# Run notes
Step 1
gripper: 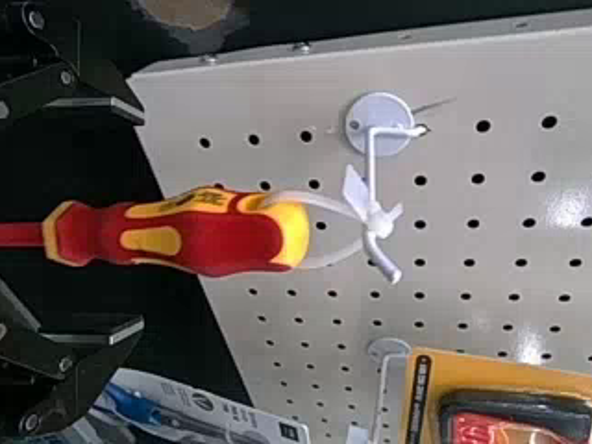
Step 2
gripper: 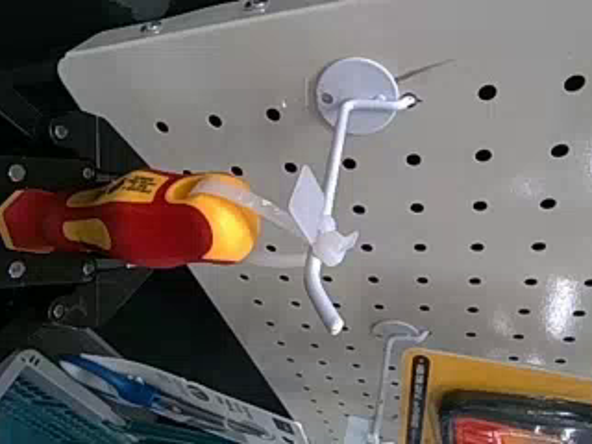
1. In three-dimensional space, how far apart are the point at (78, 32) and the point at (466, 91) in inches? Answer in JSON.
{"answer_in": 7.5}
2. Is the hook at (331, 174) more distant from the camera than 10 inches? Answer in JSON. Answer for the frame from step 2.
{"answer": false}
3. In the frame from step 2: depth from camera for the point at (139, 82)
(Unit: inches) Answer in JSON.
{"answer_in": 7.2}
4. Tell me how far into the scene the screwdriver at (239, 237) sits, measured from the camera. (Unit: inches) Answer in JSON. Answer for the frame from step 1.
{"answer_in": 5.3}
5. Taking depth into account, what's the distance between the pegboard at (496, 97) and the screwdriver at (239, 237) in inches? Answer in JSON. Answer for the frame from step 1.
{"answer_in": 5.3}
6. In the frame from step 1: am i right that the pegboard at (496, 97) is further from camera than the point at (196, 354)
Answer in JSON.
{"answer": false}
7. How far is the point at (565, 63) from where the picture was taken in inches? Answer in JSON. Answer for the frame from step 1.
{"answer_in": 6.5}
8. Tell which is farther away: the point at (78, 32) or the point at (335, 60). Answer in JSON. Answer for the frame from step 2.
{"answer": "point at (78, 32)"}
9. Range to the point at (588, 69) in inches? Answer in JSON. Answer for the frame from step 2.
{"answer_in": 5.2}
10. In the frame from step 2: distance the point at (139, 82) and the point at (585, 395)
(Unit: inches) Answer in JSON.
{"answer_in": 9.5}
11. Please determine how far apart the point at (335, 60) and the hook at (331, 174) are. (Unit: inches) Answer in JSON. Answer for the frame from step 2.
{"answer_in": 2.1}
